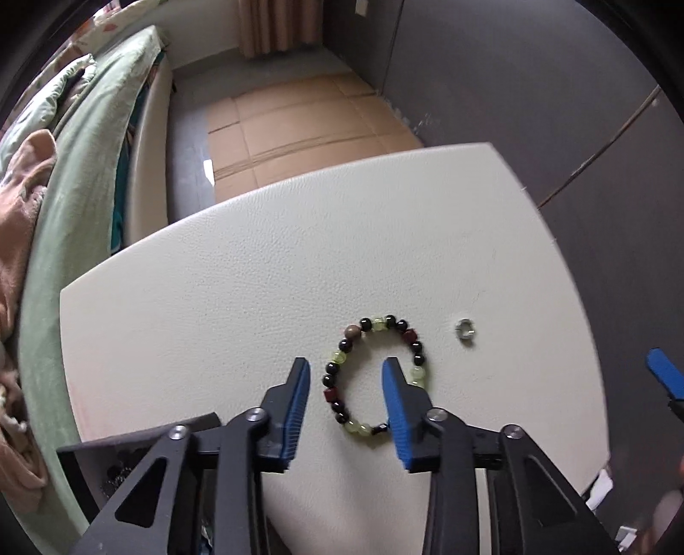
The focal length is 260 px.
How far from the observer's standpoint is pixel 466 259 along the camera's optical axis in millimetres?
166

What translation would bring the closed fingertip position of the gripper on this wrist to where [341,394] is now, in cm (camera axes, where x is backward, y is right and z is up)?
(-0.9, -0.1, -1.9)

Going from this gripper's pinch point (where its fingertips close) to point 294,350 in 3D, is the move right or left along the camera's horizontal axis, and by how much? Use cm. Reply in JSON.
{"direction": "left", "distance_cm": 2.7}

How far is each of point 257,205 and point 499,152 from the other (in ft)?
2.05

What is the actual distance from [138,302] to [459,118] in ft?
2.61

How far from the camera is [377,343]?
0.15 m

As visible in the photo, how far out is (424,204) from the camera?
0.570 feet

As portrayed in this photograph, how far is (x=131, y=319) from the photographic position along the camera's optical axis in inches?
5.38

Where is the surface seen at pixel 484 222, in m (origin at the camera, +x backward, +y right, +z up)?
(-0.174, 0.106, 0.057)

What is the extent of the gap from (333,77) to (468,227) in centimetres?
114.5

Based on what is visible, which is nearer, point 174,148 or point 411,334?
point 411,334

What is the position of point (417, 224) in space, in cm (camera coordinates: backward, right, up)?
(-16.9, 5.0, 4.9)

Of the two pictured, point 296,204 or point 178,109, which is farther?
point 178,109

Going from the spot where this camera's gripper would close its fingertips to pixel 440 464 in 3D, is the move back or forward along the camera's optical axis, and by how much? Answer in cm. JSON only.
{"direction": "back", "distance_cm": 7.4}

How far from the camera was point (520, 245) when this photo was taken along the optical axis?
0.17 metres

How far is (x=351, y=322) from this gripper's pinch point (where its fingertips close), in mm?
29

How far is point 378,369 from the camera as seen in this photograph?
145 millimetres

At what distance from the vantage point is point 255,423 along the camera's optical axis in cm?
7.2

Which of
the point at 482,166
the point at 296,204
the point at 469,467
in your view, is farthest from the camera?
the point at 482,166

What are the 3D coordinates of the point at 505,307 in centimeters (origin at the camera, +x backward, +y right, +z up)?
(-15.9, 11.3, -0.8)

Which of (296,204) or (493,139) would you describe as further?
(493,139)

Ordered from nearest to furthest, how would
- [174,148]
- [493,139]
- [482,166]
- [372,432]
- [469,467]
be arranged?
1. [469,467]
2. [372,432]
3. [482,166]
4. [493,139]
5. [174,148]

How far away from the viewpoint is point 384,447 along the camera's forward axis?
13.3cm

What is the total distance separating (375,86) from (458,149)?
3.127ft

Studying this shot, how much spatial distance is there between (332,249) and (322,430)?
108mm

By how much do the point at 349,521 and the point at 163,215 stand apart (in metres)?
0.66

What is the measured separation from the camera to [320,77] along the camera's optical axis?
0.85m
